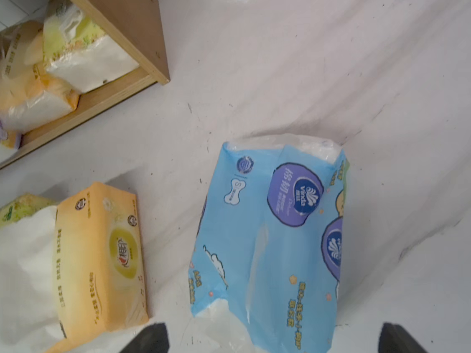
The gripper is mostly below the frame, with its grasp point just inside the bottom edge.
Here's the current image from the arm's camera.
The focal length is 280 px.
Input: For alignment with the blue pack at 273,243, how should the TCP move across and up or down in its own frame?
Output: left by 0.2 centimetres and down by 2.4 centimetres
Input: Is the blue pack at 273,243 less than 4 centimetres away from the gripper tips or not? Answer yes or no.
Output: no
